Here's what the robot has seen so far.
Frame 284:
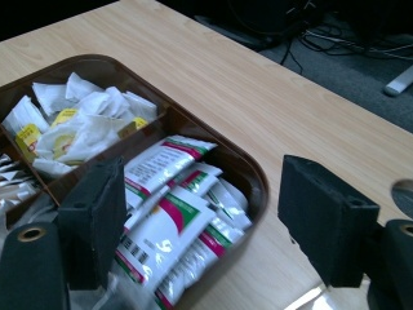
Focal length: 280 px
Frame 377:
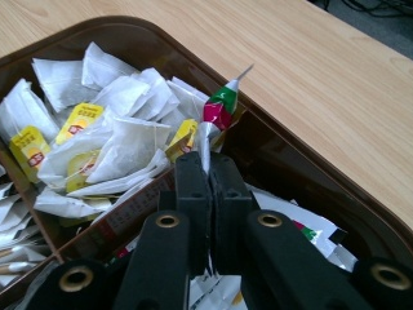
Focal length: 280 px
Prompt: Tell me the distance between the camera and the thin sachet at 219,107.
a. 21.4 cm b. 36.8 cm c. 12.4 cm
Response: c.

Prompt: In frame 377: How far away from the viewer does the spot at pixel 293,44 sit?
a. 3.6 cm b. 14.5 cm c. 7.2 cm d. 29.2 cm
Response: d.

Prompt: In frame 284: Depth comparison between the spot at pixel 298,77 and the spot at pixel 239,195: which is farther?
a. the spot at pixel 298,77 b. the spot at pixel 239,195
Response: a.

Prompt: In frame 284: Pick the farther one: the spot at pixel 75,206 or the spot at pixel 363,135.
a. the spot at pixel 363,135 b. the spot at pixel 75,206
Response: a.

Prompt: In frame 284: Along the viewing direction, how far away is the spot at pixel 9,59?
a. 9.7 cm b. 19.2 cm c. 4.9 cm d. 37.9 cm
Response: d.

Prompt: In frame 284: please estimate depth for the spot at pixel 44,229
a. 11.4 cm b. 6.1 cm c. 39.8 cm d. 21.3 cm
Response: b.

